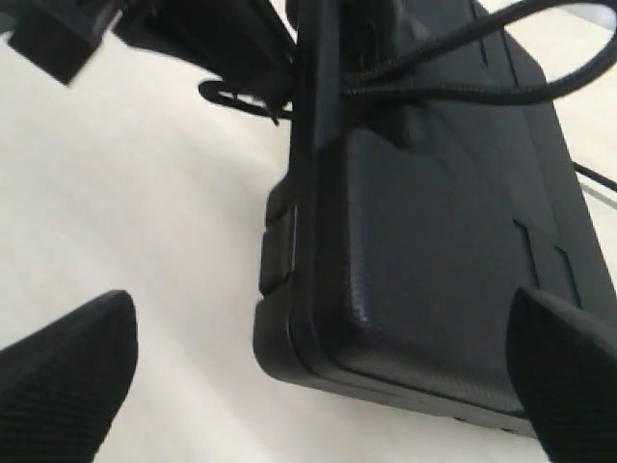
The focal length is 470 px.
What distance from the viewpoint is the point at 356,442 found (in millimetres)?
262

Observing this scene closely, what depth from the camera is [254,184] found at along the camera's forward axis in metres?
0.37

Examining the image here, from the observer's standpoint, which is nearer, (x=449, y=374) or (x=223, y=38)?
(x=449, y=374)

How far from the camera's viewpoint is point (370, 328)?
0.12m

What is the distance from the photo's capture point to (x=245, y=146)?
0.40 meters

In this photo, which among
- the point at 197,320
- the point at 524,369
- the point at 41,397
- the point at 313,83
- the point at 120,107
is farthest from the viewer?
the point at 120,107

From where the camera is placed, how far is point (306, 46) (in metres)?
0.20

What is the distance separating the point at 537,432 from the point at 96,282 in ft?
1.01

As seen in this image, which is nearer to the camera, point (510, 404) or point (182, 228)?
point (510, 404)

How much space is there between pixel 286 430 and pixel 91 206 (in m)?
0.23

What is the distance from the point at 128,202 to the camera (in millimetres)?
370

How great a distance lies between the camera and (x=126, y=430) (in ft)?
0.31

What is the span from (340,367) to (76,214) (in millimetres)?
308

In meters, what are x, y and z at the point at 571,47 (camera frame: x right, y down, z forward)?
(0.257, -0.161, 0.468)

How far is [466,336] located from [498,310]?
0.05 metres

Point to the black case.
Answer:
(434,250)

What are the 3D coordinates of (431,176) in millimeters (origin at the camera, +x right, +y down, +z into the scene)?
(43, -13, 167)

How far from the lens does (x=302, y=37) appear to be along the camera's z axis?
0.20m
